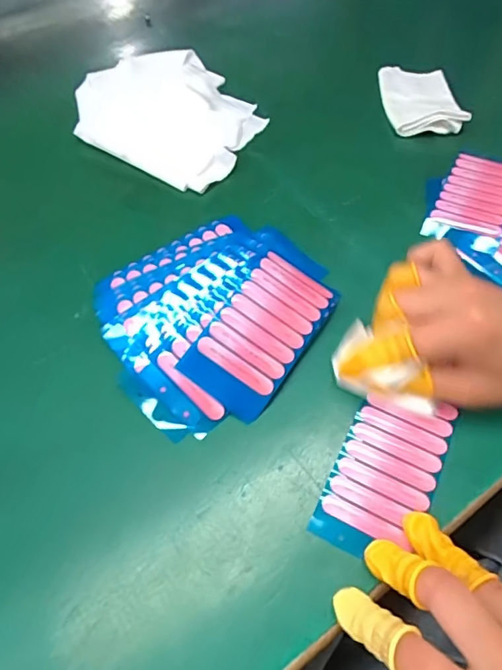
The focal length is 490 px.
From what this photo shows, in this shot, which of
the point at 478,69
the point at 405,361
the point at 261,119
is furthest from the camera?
the point at 478,69

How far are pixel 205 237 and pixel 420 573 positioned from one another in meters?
0.249

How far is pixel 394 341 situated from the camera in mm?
278

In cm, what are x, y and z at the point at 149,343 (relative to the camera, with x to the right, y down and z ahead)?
(-6.3, 0.5, 30.4)

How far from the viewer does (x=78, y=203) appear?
0.389m

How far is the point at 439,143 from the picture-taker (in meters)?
0.436

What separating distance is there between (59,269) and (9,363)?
0.080 m

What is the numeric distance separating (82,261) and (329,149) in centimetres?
24.0

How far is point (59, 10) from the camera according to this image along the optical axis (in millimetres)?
511

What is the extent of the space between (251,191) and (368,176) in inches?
4.06

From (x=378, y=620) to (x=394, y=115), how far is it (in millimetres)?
399

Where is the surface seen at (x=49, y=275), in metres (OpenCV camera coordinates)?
(-0.142, -0.042, 0.347)

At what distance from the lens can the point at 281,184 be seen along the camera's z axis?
1.318 ft

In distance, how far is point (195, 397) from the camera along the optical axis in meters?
0.293

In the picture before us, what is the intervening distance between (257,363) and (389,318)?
8.1cm

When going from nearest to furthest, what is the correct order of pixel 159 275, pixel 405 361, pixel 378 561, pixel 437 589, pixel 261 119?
pixel 437 589 → pixel 378 561 → pixel 405 361 → pixel 159 275 → pixel 261 119

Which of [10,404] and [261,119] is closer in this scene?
[10,404]

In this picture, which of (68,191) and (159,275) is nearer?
(159,275)

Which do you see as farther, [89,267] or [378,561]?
[89,267]

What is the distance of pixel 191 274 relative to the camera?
0.326m

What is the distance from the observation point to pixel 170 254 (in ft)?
1.137

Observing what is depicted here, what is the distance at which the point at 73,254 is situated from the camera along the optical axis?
0.358 metres

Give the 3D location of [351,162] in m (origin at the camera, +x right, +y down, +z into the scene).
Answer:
(0.087, -0.150, 0.428)
